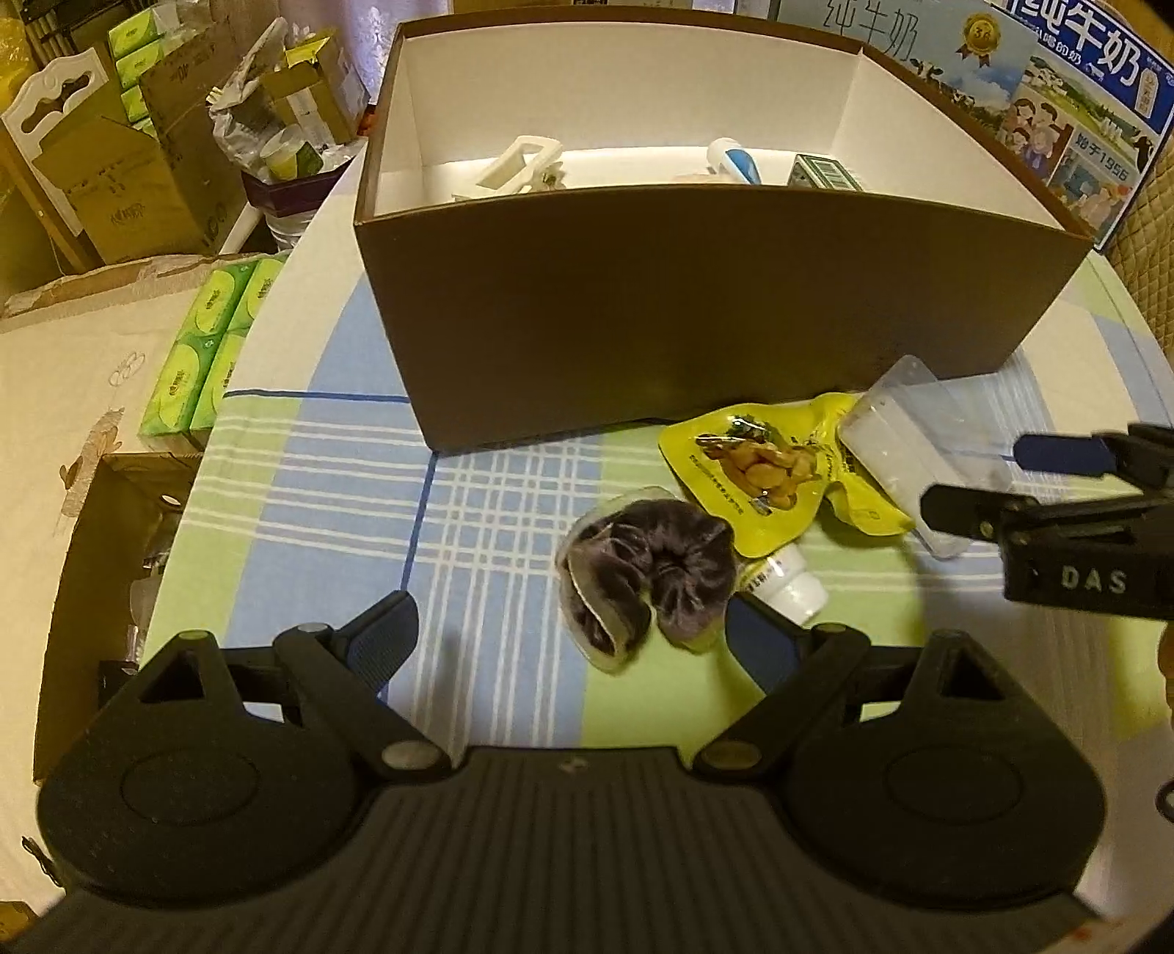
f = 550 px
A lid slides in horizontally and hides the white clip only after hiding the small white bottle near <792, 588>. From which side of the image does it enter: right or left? Right
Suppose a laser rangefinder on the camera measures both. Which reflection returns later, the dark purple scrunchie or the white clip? The white clip
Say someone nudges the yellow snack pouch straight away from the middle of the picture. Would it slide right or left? Right
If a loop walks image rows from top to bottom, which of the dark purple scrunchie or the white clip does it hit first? The white clip
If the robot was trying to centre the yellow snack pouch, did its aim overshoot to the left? Yes
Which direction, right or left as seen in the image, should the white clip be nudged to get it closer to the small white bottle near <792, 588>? Right
